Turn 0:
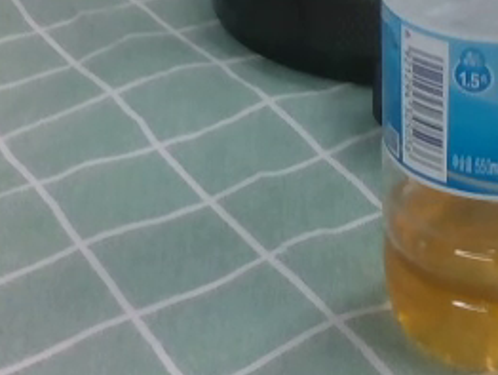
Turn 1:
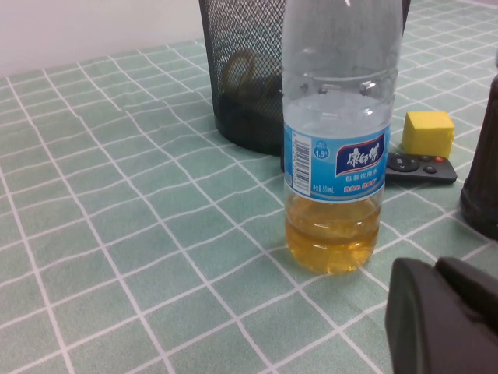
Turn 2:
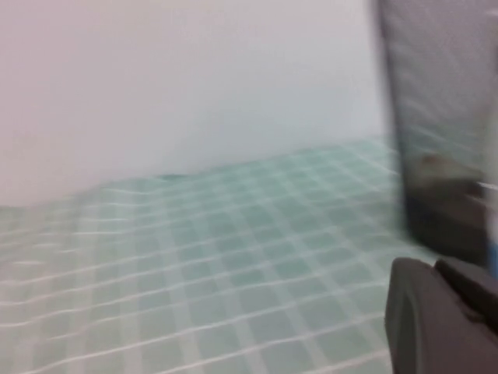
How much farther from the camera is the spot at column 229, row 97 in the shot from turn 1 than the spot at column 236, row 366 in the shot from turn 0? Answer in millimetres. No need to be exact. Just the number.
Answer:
127
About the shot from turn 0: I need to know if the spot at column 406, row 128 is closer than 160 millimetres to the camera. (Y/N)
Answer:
N.
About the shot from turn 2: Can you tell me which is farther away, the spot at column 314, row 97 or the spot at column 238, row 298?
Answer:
spot at column 314, row 97
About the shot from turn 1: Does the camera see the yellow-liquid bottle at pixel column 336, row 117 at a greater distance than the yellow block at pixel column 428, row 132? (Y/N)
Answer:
N.
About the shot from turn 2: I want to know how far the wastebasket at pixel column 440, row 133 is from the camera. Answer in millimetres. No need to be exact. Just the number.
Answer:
415
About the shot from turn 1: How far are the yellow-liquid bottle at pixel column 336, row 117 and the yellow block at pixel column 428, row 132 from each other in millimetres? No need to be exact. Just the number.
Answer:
196
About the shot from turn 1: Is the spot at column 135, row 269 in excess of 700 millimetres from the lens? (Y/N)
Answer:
N.
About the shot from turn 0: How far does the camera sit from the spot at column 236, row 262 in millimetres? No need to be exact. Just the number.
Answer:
363
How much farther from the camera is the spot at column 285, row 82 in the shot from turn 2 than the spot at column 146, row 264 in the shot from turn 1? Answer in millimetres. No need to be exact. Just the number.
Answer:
427
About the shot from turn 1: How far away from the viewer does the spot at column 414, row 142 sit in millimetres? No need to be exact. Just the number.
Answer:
420
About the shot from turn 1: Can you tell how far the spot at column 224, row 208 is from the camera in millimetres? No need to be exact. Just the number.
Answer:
384
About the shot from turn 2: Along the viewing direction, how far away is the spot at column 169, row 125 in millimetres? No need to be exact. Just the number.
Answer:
745
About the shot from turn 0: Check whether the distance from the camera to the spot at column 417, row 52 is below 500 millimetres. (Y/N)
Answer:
Y.
